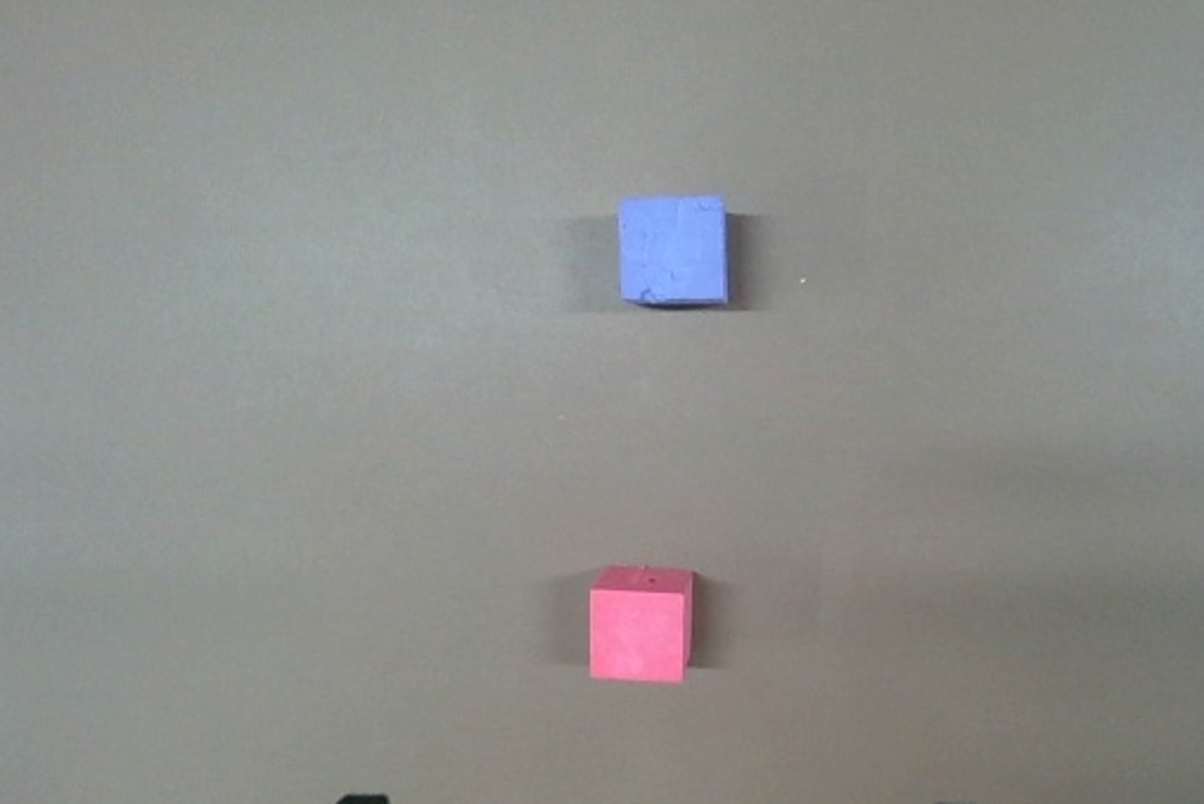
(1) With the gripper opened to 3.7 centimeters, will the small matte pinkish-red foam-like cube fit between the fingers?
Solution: no
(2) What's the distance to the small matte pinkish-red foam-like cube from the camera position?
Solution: 58.1 centimeters
